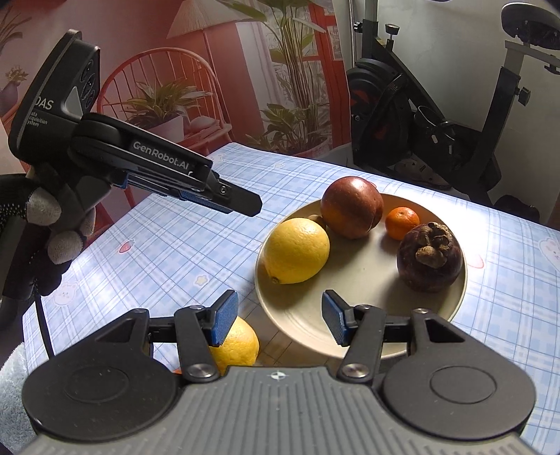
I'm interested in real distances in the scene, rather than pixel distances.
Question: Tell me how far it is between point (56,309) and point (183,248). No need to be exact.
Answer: about 24 cm

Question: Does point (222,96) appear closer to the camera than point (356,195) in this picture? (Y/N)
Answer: N

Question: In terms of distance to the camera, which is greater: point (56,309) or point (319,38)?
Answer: point (319,38)

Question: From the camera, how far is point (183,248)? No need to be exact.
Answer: about 31 cm

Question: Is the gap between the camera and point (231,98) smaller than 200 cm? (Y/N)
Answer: Y

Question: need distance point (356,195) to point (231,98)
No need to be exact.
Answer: about 69 cm

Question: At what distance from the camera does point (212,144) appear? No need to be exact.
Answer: about 82 cm

